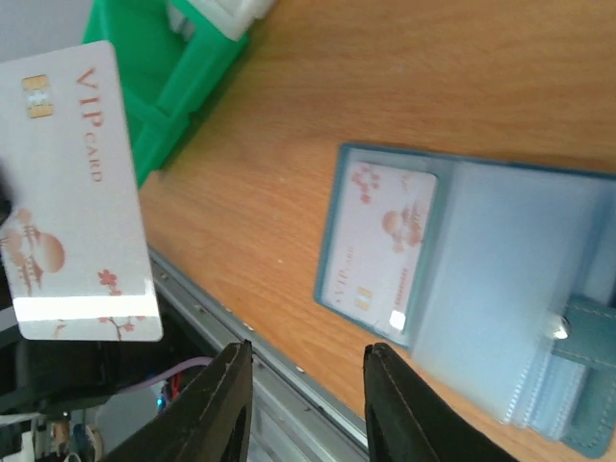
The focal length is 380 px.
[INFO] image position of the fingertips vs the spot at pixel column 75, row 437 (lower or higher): Higher.
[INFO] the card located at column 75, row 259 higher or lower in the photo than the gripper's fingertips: Higher.
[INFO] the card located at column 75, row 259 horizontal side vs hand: Left.
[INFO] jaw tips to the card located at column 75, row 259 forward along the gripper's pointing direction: 1 inch.
